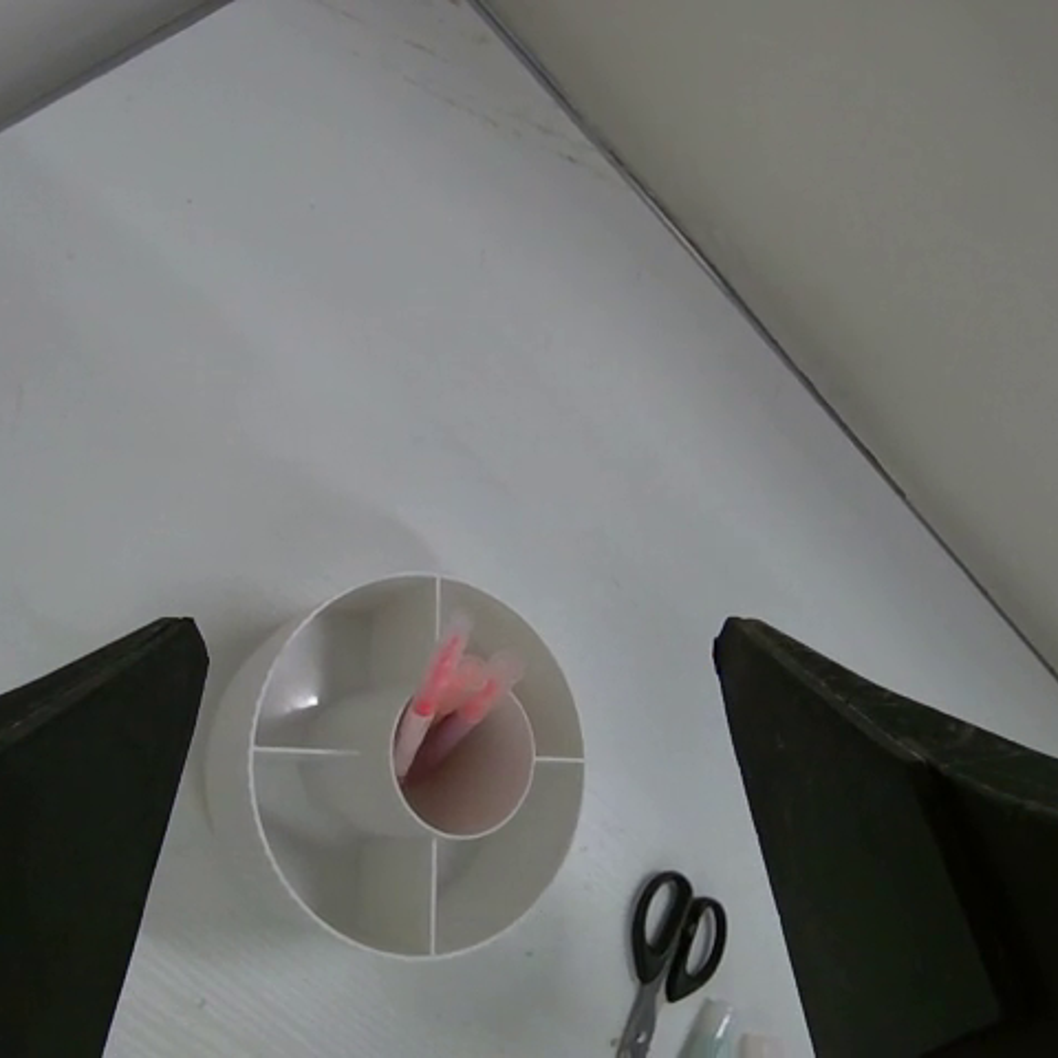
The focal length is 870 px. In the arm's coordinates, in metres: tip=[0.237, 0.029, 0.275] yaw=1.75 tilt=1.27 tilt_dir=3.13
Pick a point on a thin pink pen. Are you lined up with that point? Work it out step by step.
Thin pink pen: pixel (450, 649)
Going straight down, the gripper lands at: (159, 755)
Gap right in the picture ≈ 0.065 m
Gap up in the picture ≈ 0.027 m
Picture right, in the arm's axes = (cos(yaw), sin(yaw)) = (cos(1.75), sin(1.75)) = (-0.178, 0.984)
Picture up, in the arm's axes = (-sin(yaw), cos(yaw)) = (-0.984, -0.178)
Move = gap right * picture right + gap up * picture up = 0.065 * (-0.178, 0.984) + 0.027 * (-0.984, -0.178) = (-0.038, 0.059) m
Target = tip + move = (0.237, 0.029) + (-0.038, 0.059) = (0.199, 0.088) m
Distance to move = sqrt((-0.038)^2 + 0.059^2) = 0.070 m
Lined up (within 0.02 m)? 0.070 >= 0.02, so no
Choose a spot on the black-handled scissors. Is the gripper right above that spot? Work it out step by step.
Black-handled scissors: pixel (660, 953)
Going straight down, the gripper lands at: (159, 755)
Gap right in the picture ≈ 0.277 m
Gap up in the picture ≈ -0.097 m
Picture right, in the arm's axes = (cos(yaw), sin(yaw)) = (cos(1.75), sin(1.75)) = (-0.178, 0.984)
Picture up, in the arm's axes = (-sin(yaw), cos(yaw)) = (-0.984, -0.178)
Move = gap right * picture right + gap up * picture up = 0.277 * (-0.178, 0.984) + (-0.097) * (-0.984, -0.178) = (0.046, 0.290) m
Target = tip + move = (0.237, 0.029) + (0.046, 0.290) = (0.283, 0.319) m
Distance to move = sqrt(0.046^2 + 0.290^2) = 0.294 m
Lined up (within 0.02 m)? 0.294 >= 0.02, so no
